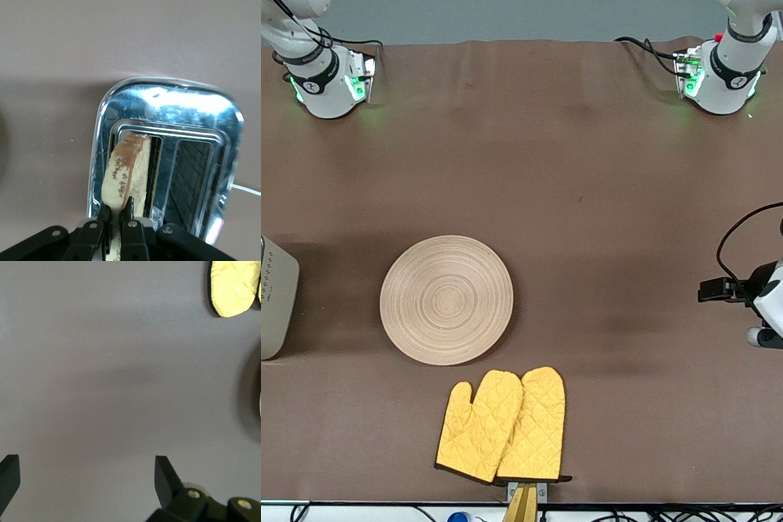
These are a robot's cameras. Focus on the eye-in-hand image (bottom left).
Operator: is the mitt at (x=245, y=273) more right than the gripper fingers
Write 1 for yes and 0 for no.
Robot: 1
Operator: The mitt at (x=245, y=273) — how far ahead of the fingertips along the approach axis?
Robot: 250 mm.
